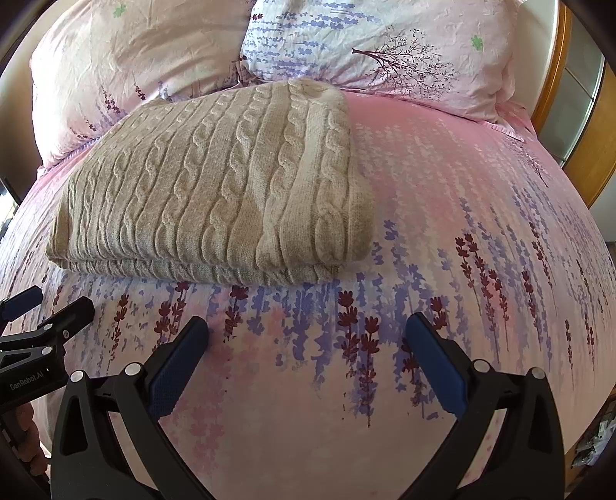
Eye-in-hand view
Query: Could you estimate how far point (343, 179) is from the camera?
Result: The camera is 3.6 inches from point (343, 179).
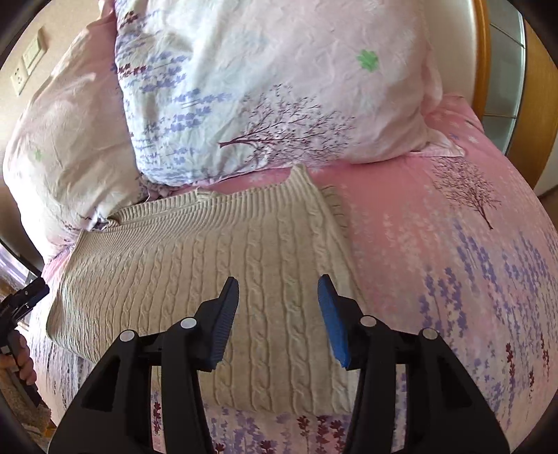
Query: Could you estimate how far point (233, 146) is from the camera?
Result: The camera is 8.5 inches from point (233, 146).
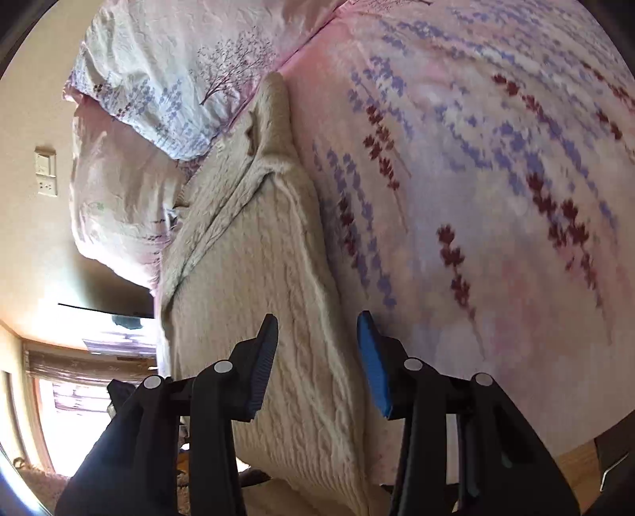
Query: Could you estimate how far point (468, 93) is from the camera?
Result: The camera is 3.6 inches from point (468, 93).
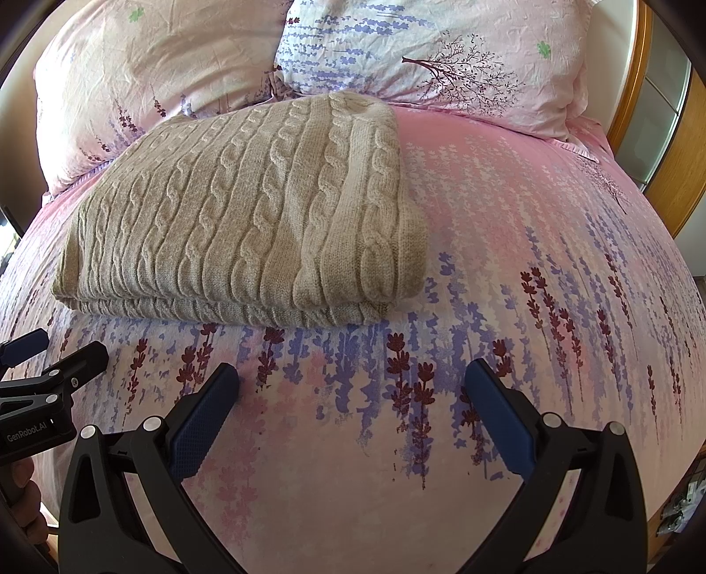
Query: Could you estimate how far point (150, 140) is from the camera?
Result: The camera is 5.9 inches from point (150, 140).
